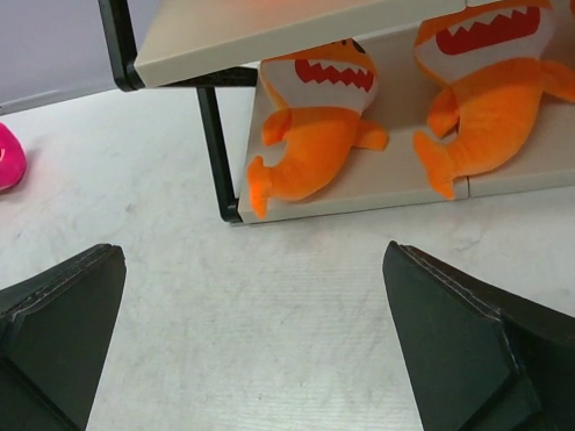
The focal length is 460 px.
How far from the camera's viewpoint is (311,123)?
1.460 feet

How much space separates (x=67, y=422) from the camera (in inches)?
4.17

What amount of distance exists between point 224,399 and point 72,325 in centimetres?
33.8

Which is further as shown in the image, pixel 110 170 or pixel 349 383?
pixel 110 170

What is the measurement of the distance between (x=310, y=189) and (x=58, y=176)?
0.446 metres

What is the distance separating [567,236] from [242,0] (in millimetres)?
324

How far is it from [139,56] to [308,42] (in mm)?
128

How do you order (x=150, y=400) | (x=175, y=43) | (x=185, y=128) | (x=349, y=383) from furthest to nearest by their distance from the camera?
(x=185, y=128)
(x=150, y=400)
(x=349, y=383)
(x=175, y=43)

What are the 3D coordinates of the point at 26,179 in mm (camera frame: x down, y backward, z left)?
(-57, -703, 421)

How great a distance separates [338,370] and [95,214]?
38.9 cm

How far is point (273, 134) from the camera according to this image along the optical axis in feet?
1.491

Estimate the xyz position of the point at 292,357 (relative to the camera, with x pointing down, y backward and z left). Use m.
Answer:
(0.126, -0.416, -0.004)

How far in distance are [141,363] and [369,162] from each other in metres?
0.308

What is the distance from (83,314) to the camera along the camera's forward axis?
0.372 ft

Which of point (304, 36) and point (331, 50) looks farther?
point (331, 50)

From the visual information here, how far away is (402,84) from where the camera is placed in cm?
50.7

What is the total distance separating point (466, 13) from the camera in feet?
1.355

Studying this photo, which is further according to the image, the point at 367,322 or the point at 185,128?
the point at 185,128

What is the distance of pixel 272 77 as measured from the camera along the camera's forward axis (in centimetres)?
46.2

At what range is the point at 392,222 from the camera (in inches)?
17.85

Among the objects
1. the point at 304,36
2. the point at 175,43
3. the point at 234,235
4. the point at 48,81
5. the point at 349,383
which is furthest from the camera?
the point at 48,81

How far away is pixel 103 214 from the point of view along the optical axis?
0.598 metres

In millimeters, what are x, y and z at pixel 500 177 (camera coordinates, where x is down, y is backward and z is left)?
(-34, -414, -187)
